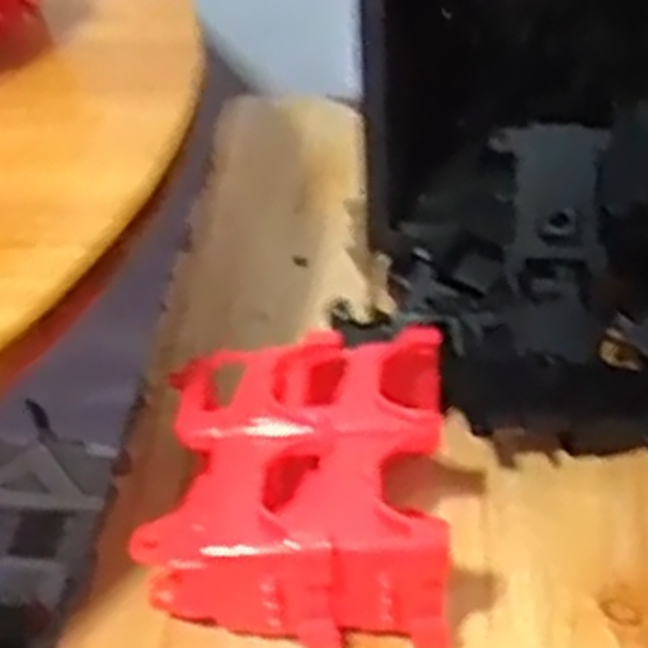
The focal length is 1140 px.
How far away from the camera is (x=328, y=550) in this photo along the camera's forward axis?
0.486 meters

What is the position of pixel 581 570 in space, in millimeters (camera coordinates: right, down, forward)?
(129, 124, 559)

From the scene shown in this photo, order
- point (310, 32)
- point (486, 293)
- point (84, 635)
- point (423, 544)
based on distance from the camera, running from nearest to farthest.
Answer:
point (423, 544) < point (84, 635) < point (486, 293) < point (310, 32)

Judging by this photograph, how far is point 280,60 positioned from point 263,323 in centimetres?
41.6

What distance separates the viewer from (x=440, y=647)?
51.7 cm

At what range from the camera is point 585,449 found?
61.7cm

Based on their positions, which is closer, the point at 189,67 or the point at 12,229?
the point at 12,229

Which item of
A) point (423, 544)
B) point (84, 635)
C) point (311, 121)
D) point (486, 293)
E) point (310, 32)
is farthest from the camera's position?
point (310, 32)

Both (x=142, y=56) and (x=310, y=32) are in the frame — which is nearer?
(x=142, y=56)

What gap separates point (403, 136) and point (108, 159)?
0.259 m

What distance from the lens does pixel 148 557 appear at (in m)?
0.515

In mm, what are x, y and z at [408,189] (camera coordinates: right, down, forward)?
(57, -90, 765)

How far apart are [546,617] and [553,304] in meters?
0.194

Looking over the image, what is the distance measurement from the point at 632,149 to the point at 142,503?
1.079ft

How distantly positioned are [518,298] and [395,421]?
155mm

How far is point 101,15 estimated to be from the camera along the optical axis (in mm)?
675

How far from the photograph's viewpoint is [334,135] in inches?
35.14

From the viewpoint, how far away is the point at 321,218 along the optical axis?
2.669 ft

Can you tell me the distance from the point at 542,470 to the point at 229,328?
214 millimetres

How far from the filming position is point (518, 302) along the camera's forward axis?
2.162 ft

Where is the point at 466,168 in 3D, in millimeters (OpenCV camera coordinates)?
(96, -104, 766)

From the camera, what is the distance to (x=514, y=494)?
0.601 metres
